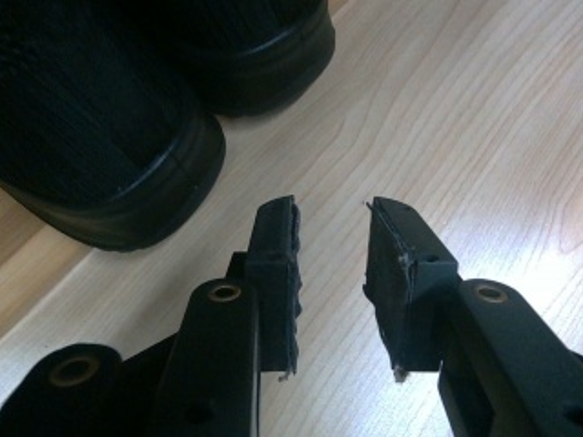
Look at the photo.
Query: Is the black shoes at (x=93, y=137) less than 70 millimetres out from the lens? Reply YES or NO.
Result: NO
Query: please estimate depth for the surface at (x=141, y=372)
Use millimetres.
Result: approx. 63 millimetres
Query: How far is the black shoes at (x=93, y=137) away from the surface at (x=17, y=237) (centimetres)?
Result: approx. 10 centimetres
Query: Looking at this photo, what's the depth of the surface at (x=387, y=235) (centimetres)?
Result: approx. 9 centimetres
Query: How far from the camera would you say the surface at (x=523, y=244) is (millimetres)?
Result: approx. 195 millimetres
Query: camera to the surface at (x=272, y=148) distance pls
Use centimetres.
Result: approx. 21 centimetres
